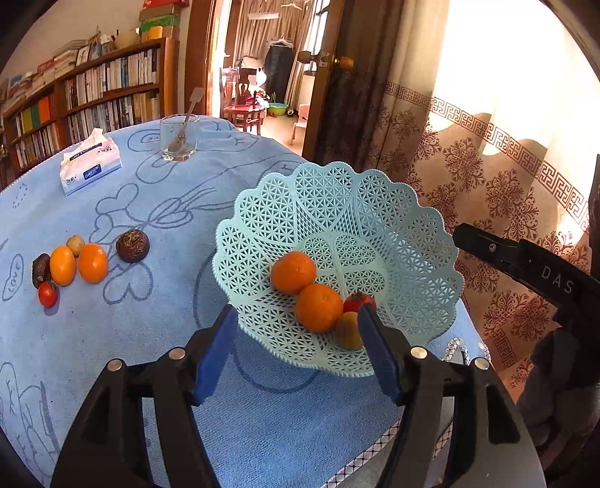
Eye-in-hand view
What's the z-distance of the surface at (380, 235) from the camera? I'd estimate 0.243 metres.
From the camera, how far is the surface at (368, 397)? The surface at (368, 397) sits about 0.138 metres away.
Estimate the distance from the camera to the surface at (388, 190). The surface at (388, 190) sits about 0.237 metres away.
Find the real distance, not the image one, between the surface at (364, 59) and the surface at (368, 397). Estimated: 1.115 metres.
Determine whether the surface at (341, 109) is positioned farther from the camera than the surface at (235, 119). no
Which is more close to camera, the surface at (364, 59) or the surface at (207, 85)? The surface at (364, 59), it seems.
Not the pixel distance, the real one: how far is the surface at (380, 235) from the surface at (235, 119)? roughly 2.795 metres
